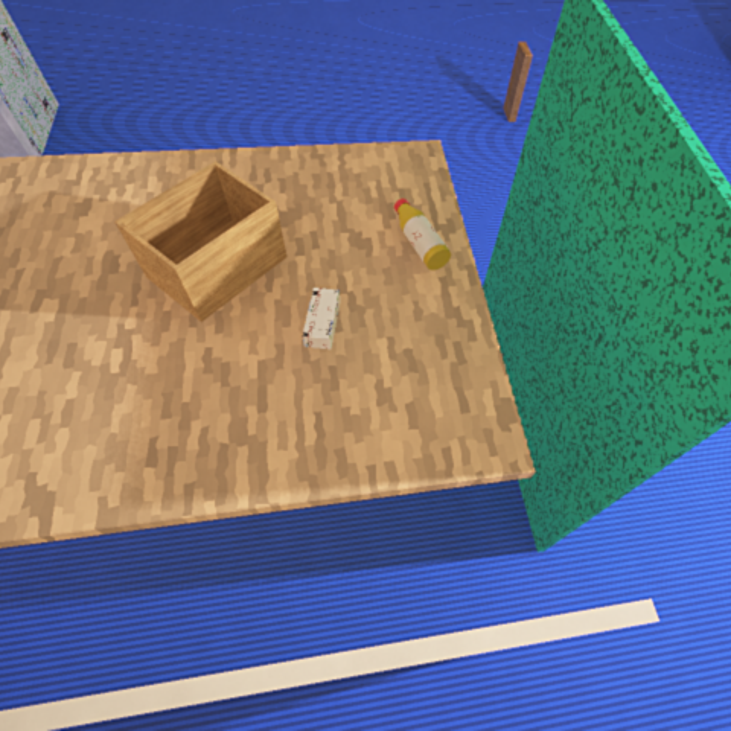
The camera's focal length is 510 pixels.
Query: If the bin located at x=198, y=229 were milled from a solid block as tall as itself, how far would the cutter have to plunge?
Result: 126 millimeters
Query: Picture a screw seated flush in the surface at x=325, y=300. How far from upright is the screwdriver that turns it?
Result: 0 deg
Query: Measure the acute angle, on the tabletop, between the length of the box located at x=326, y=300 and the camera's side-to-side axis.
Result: 83 deg
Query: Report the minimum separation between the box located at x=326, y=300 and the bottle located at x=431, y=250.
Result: 172 millimeters
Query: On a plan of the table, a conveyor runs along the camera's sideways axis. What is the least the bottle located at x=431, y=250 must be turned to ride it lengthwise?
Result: 66 deg
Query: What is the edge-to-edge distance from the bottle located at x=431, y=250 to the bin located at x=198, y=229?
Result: 223 millimeters
